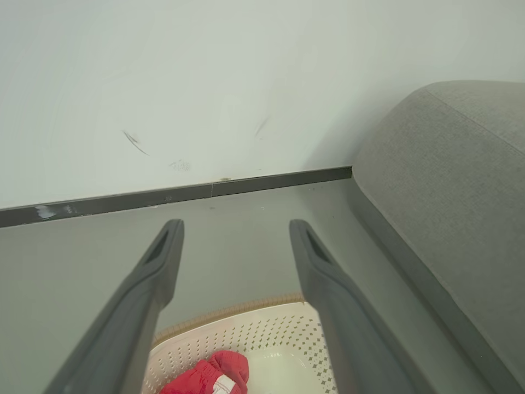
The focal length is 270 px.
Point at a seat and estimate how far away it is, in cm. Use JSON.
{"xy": [482, 180], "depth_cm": 36.7}
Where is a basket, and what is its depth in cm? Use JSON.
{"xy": [269, 329], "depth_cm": 37.5}
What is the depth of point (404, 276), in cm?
55.7
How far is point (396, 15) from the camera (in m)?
0.463
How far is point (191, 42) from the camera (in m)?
0.403
